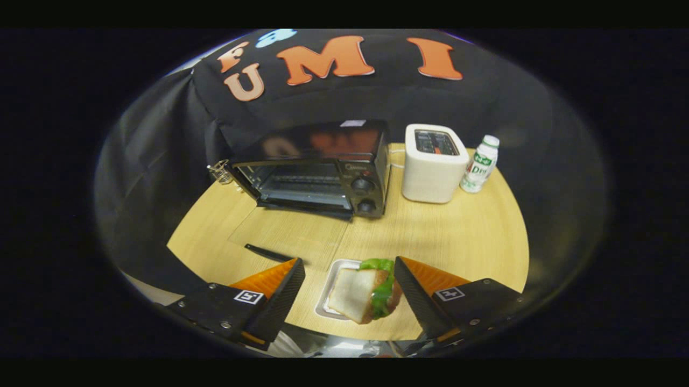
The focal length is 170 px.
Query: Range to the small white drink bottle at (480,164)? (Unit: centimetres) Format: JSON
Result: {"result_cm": 29.2}
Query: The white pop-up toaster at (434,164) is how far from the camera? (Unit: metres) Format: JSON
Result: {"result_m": 0.271}
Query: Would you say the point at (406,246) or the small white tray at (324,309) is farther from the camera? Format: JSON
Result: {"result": "point at (406,246)"}
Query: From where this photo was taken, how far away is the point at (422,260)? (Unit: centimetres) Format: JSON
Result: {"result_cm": 27.4}
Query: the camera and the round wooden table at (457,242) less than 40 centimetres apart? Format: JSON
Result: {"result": true}
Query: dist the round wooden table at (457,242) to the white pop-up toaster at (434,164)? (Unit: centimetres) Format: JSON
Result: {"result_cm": 18.2}
